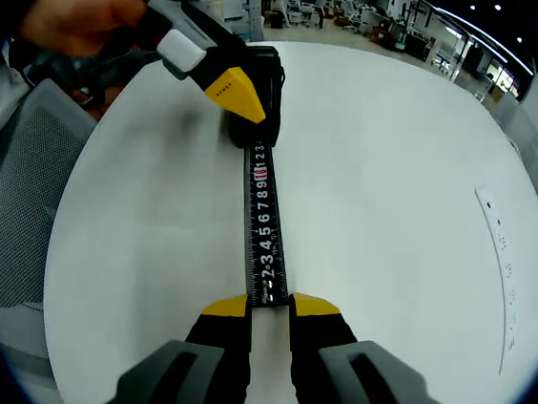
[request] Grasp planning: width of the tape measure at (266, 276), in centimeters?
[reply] approx. 2.3 cm
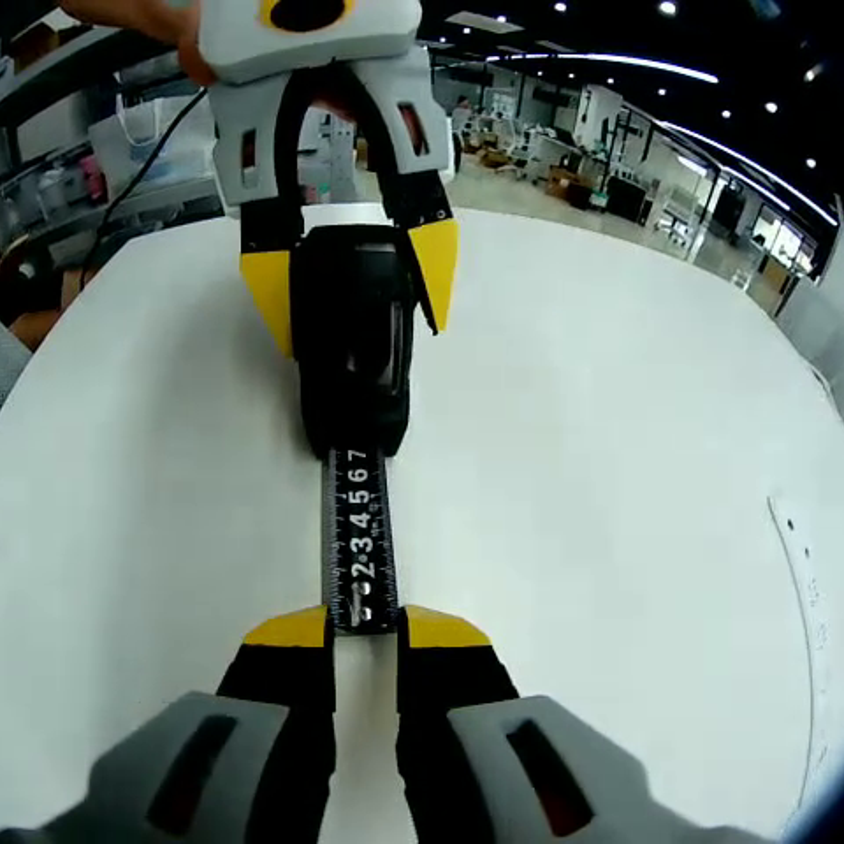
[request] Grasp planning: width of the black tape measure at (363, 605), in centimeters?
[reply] approx. 2.3 cm
